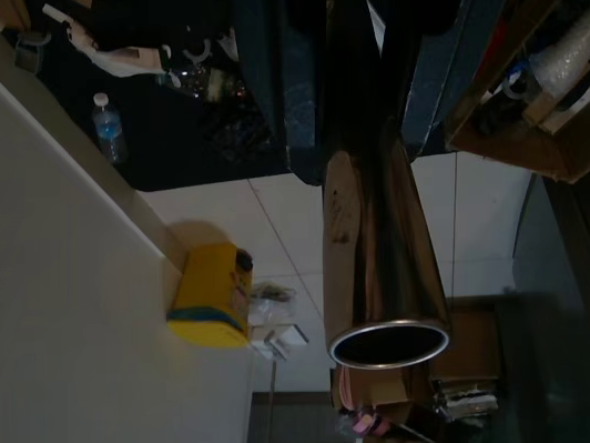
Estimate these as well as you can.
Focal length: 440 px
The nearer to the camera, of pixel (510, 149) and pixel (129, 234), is pixel (510, 149).
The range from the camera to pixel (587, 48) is 70.5 cm.
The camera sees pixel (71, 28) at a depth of 83.1 cm.
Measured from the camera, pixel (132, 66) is 83.8 cm away.
